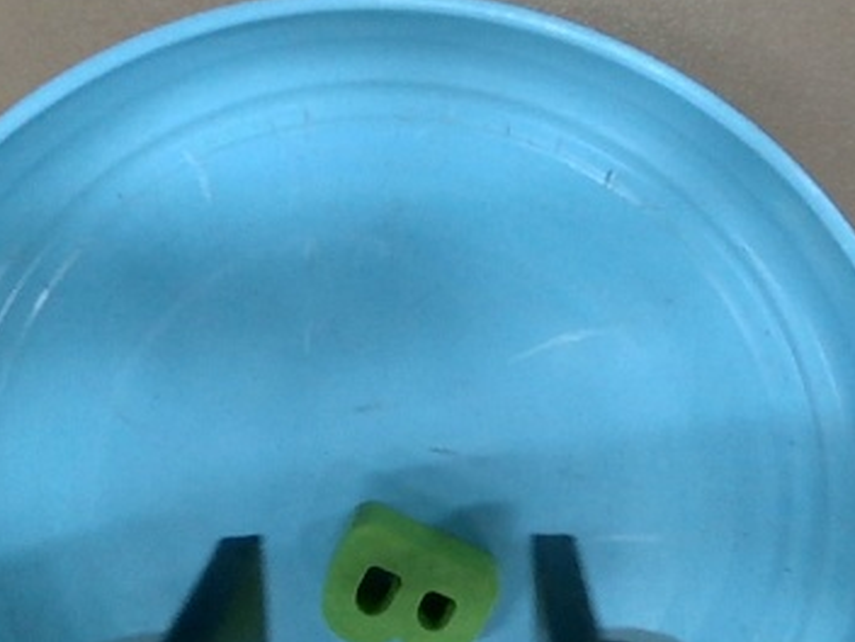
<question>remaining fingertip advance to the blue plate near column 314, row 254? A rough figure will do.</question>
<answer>17mm.</answer>
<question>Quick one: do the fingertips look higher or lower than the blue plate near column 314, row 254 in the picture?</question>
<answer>Lower.</answer>
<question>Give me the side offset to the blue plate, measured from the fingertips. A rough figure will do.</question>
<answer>Left: 15mm.</answer>
